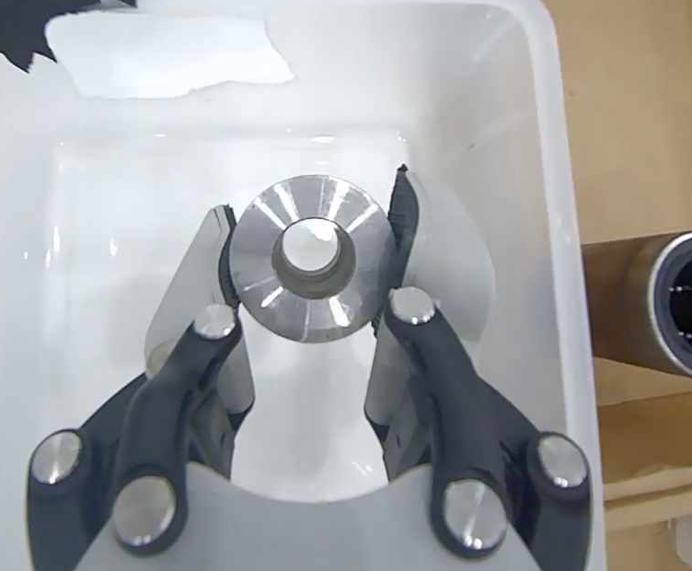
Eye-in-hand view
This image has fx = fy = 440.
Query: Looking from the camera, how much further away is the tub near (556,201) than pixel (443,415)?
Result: 4.2 cm
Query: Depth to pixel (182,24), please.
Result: 11.3 cm
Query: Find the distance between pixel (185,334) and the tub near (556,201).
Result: 9.8 cm
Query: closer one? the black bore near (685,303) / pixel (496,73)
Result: pixel (496,73)
